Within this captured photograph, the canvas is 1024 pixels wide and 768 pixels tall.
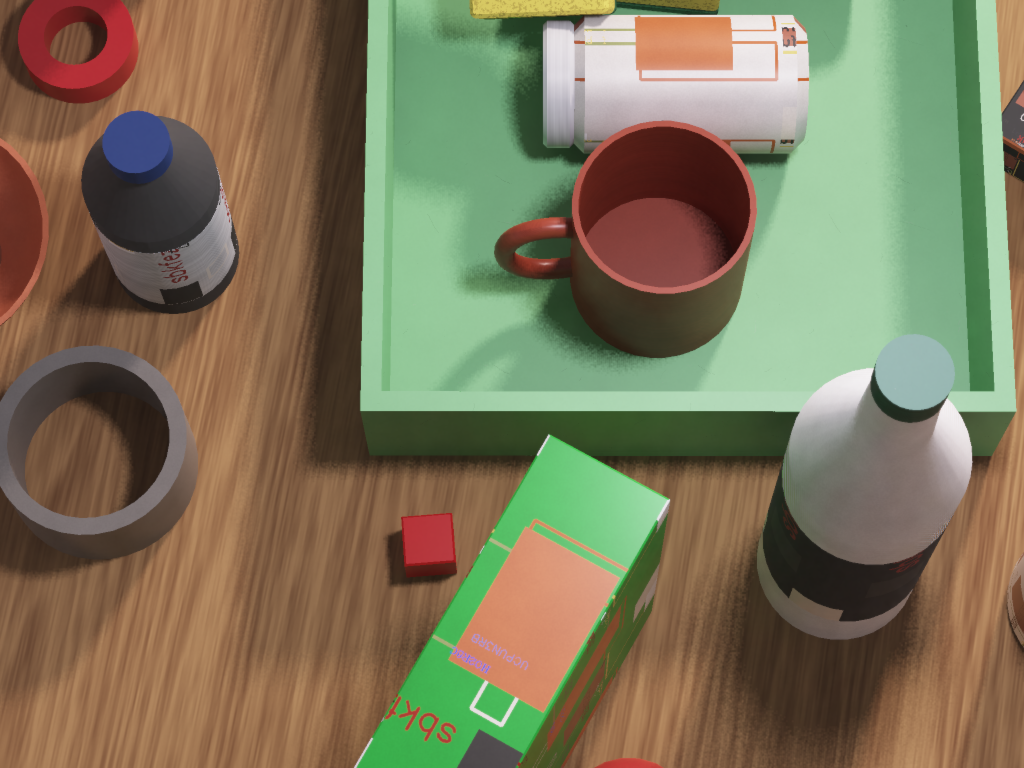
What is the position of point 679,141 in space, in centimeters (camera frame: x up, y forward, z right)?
(11.4, 134.6, 7.8)

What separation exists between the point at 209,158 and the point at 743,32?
10.43 inches

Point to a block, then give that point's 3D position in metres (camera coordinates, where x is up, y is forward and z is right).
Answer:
(429, 545), at (-0.076, 1.349, -0.039)

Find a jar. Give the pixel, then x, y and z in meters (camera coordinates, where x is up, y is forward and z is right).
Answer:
(677, 78), at (0.146, 1.371, 0.079)

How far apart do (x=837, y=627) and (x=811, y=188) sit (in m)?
0.23

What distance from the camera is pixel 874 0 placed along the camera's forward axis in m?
1.45

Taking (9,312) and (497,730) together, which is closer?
(497,730)

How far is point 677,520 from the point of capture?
4.517ft

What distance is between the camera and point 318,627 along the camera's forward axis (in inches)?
53.66

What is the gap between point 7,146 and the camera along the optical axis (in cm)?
139.7

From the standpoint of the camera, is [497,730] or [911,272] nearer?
[497,730]

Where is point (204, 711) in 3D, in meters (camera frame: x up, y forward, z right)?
(-0.154, 1.352, -0.145)

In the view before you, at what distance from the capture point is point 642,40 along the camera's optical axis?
4.515 feet

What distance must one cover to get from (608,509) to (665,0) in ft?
1.21

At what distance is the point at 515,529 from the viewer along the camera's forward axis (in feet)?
3.81

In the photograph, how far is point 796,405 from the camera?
4.314 feet

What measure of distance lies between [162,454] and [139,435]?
0.01m

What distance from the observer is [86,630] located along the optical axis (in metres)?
1.36
